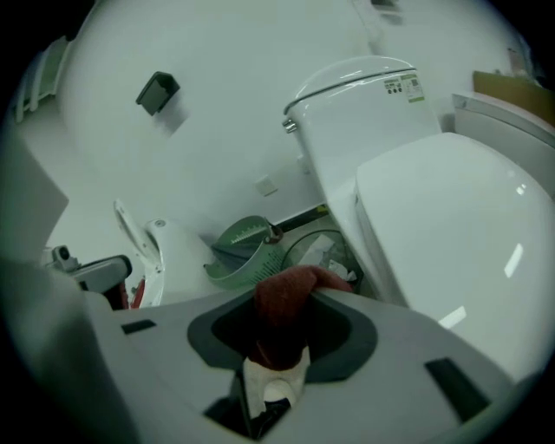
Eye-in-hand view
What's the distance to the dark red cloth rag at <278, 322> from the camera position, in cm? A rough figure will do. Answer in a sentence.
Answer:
From where the picture was taken, the dark red cloth rag at <278, 322> is about 8 centimetres away.
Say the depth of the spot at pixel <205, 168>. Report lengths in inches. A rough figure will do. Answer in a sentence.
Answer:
From the viewpoint of this photo, the spot at pixel <205, 168> is 24 inches away.
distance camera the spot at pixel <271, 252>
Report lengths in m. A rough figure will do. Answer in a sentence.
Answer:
The distance between the lens and the spot at pixel <271, 252> is 0.50 metres.
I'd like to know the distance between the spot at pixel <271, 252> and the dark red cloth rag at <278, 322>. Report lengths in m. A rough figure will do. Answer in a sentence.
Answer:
Between the spot at pixel <271, 252> and the dark red cloth rag at <278, 322>, the distance is 0.42 metres.
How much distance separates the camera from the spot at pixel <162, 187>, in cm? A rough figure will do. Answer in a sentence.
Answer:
In camera coordinates, the spot at pixel <162, 187> has a depth of 64 centimetres.
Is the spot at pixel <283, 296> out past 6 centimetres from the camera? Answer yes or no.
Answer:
yes
